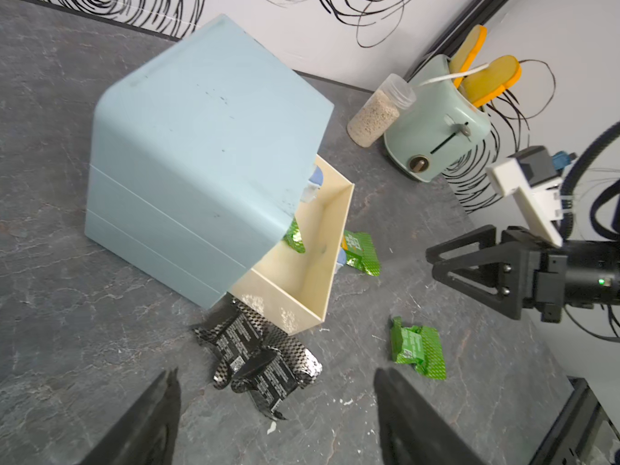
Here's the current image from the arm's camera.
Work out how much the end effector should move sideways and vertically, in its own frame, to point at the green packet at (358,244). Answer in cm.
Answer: Right 12 cm / down 16 cm
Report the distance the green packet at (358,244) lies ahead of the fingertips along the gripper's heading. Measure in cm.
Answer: 32 cm
